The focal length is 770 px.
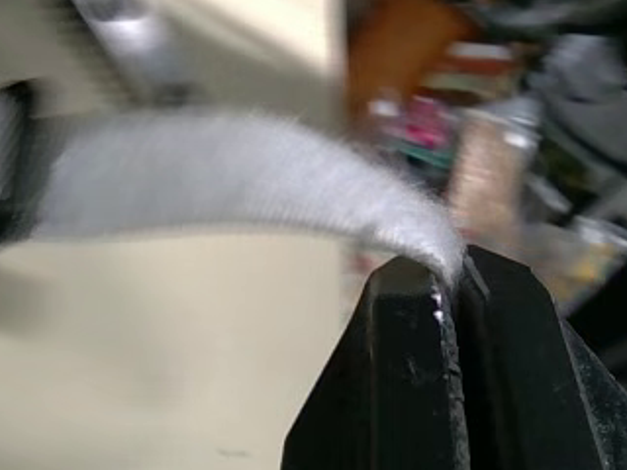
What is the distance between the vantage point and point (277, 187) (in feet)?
0.261

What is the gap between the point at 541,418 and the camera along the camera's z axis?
6.3cm

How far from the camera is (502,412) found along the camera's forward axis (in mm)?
64

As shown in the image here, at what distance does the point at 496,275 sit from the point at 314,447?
28 millimetres

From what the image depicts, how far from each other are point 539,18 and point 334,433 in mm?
225

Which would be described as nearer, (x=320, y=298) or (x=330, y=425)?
(x=330, y=425)

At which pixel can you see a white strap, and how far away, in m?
(214, 171), 0.079 m

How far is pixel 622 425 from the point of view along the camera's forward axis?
6.6 centimetres

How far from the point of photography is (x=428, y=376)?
0.067 metres

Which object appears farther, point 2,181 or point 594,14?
point 594,14

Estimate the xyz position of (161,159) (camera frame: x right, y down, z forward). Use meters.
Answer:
(-0.015, -0.008, 0.080)

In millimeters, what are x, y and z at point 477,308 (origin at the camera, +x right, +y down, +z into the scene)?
(16, 7, 76)

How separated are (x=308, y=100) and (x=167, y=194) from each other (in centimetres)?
20.1

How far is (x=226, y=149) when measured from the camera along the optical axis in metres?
0.080

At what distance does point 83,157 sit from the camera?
0.080 m

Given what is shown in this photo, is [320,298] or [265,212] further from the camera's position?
[320,298]

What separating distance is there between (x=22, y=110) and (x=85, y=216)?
14 millimetres

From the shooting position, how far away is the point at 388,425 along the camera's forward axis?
63 millimetres
